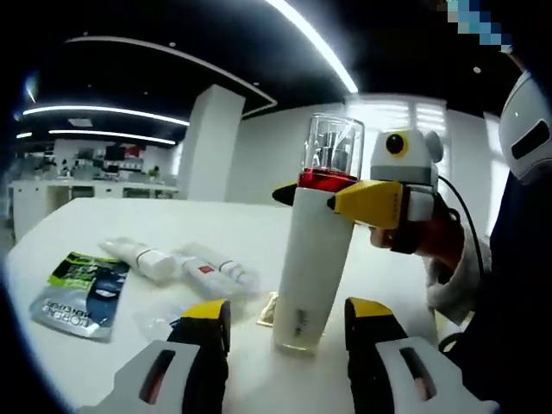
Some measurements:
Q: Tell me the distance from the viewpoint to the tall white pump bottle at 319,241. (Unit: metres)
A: It's about 0.101 m away.
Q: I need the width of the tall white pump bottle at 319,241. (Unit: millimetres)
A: Somewhere near 36 mm.
